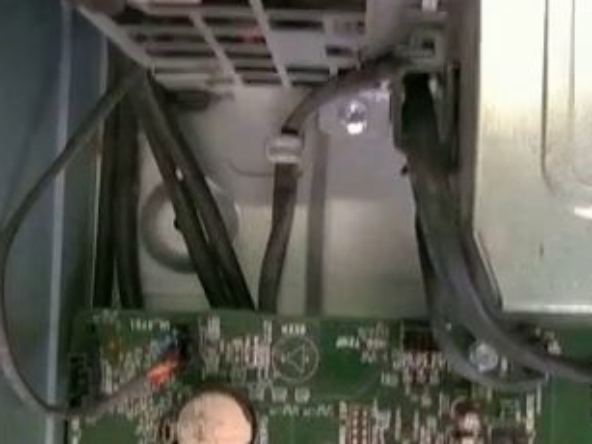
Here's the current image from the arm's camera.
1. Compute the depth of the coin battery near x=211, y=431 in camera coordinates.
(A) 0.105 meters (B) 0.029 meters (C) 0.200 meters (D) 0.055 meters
C
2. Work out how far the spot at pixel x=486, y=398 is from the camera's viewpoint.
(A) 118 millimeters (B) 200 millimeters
B
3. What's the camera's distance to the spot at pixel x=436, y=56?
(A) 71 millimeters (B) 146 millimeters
B
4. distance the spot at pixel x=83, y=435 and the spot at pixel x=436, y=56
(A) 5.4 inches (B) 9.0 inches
A
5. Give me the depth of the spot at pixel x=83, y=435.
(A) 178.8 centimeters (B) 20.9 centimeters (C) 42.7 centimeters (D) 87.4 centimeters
B
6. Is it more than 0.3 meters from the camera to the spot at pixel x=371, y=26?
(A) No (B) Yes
A
